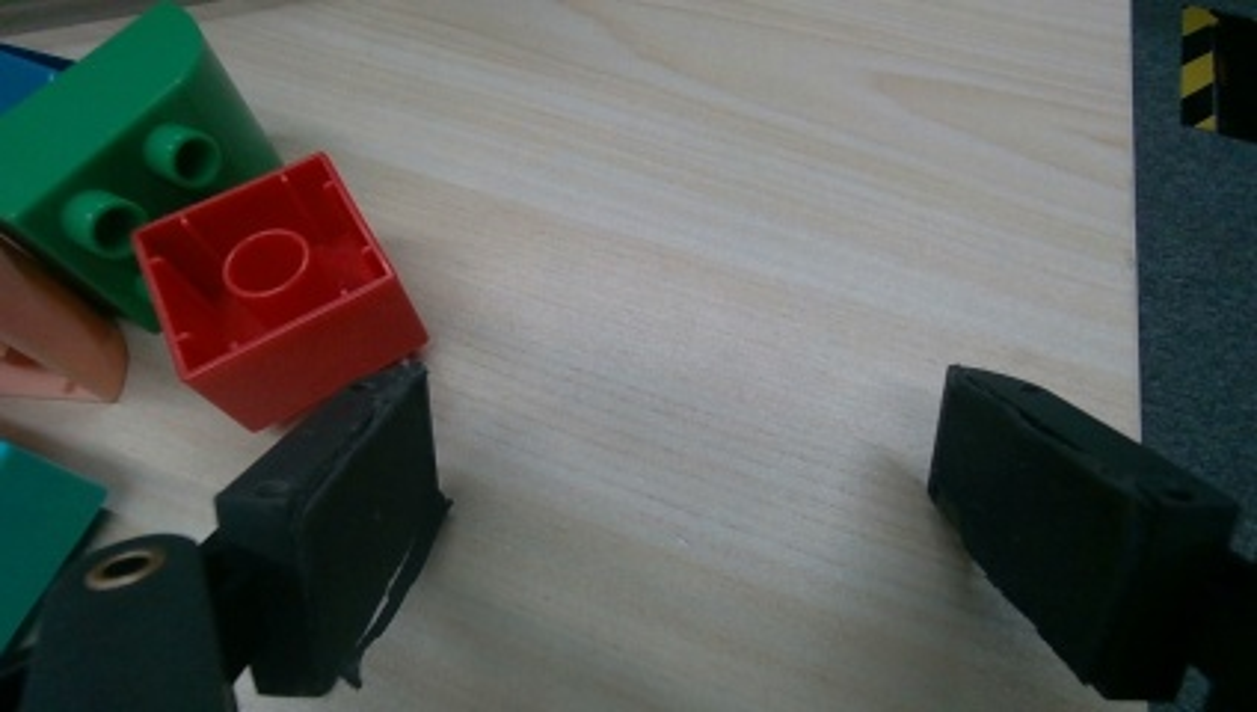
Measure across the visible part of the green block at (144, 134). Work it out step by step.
True size ≈ 4.5 cm
Edges: (47, 263), (208, 50)
Size in pixels = √((208 − 47)² + (263 − 50)²) = 267 px
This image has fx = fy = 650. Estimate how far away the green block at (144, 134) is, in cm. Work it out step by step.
Distance from the camera = focal length × true size ÷ size in pixels = 650 × 4.5 ÷ 267 = 11.0 cm
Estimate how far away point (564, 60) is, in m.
0.156
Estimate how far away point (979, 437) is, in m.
0.076
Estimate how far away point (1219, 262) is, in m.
0.927
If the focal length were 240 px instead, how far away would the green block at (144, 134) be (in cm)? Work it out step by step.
Distance from the camera = focal length × true size ÷ size in pixels = 240 × 4.5 ÷ 267 = 4.0 cm
